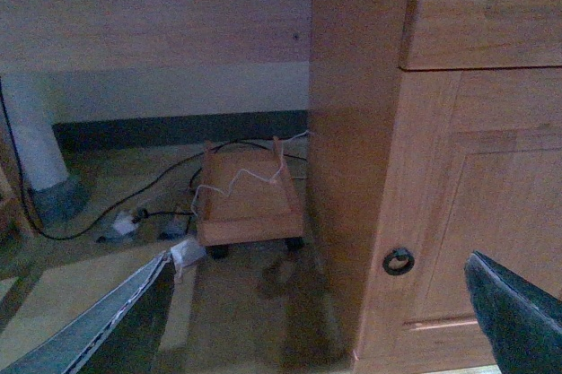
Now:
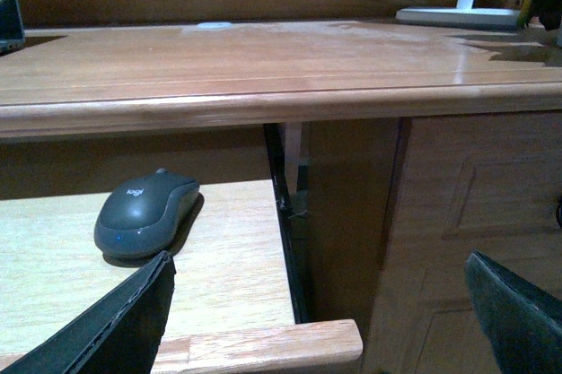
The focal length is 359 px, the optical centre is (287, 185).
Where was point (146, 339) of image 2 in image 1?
on the gripper
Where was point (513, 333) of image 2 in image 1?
on the gripper
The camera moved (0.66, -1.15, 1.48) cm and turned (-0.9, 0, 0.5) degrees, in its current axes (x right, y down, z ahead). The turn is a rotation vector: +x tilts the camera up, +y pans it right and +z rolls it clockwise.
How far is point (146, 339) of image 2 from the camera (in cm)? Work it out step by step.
Same point in image 1: it moves with the camera, so can't triangulate
Estimated depth ≈ 8.5 cm
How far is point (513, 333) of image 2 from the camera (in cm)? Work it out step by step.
Same point in image 1: it moves with the camera, so can't triangulate
Estimated depth ≈ 8.3 cm
